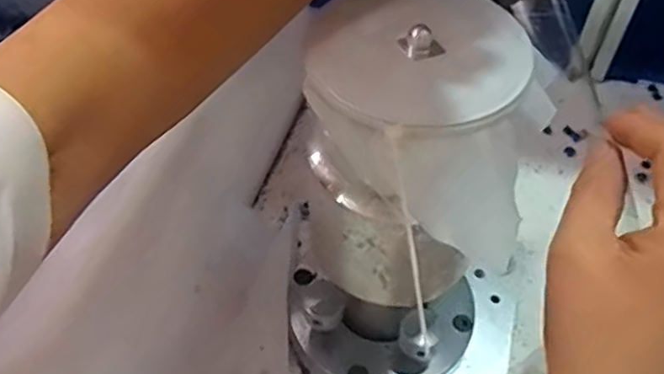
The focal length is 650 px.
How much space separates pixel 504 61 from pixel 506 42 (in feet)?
0.05

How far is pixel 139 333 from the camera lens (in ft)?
1.58

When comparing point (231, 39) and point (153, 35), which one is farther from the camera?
point (231, 39)

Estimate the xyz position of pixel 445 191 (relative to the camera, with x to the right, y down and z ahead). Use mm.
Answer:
(49, 2, 281)

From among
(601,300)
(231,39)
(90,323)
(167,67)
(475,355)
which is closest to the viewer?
(601,300)

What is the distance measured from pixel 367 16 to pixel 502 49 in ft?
0.22

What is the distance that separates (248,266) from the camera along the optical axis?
55.9cm

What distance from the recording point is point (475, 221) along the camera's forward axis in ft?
0.92

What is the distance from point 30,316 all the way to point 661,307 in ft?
0.93

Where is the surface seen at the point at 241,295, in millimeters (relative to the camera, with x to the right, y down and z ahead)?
(-77, 91, 549)

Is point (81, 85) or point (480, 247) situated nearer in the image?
point (81, 85)

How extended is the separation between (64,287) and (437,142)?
0.21 meters

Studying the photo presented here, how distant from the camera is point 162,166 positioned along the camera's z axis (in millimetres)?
401

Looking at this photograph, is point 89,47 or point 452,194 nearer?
point 89,47

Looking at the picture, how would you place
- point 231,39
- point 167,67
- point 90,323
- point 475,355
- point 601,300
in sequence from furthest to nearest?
point 475,355 → point 90,323 → point 231,39 → point 167,67 → point 601,300

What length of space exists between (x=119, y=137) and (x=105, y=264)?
119 millimetres

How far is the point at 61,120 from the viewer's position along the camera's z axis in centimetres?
25.0

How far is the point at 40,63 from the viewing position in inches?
9.69

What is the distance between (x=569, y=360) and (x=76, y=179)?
8.17 inches

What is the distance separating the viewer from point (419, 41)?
0.31m

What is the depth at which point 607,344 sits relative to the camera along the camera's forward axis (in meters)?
0.24

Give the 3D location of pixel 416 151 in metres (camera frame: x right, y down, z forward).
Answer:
(0.036, -0.016, 0.280)

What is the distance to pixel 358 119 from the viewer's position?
0.938 feet
